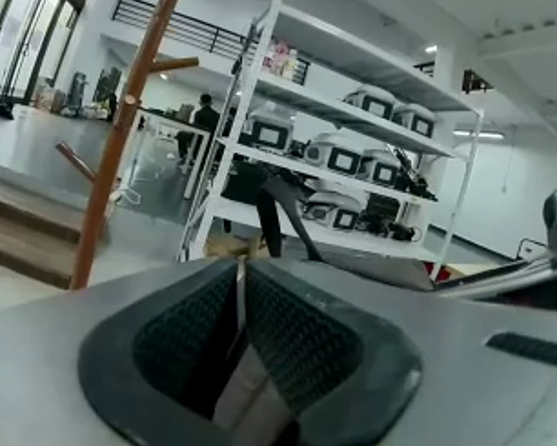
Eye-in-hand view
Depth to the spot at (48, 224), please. Close to 4.5 feet.
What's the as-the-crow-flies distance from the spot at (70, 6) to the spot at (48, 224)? approx 18.3 feet
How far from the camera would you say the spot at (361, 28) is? That's 17.6 feet.
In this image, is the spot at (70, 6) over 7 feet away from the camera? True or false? True.
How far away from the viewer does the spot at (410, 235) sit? Its depth is about 7.9 feet.
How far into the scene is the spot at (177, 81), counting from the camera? Somewhere near 21.8 feet.
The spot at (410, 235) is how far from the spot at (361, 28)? Roughly 18.1 feet.
